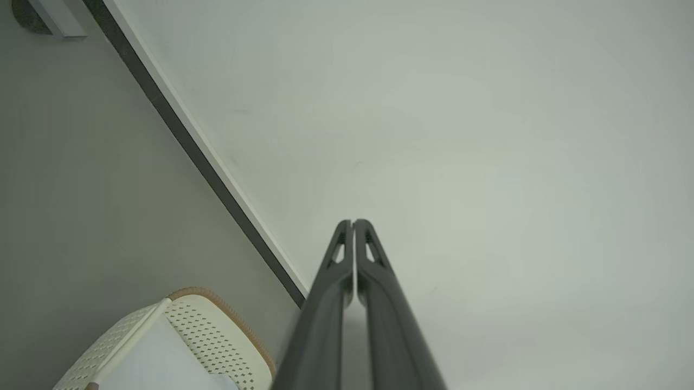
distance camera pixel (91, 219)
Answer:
About 0.426 m from the camera.
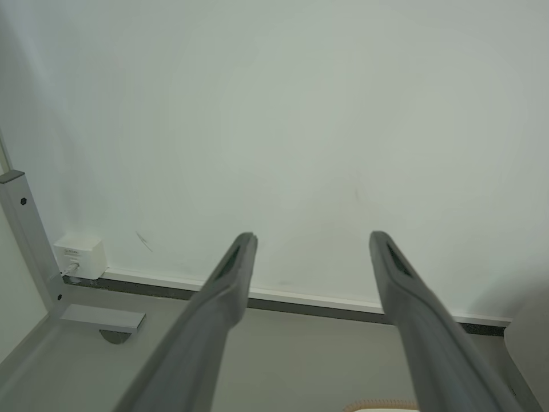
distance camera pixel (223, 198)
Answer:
About 0.634 m from the camera.
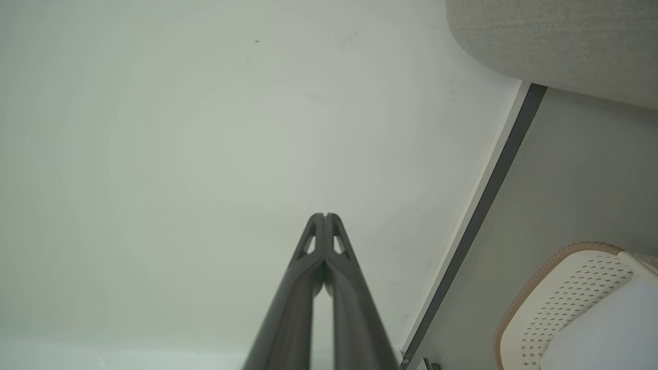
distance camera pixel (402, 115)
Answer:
About 0.539 m from the camera.
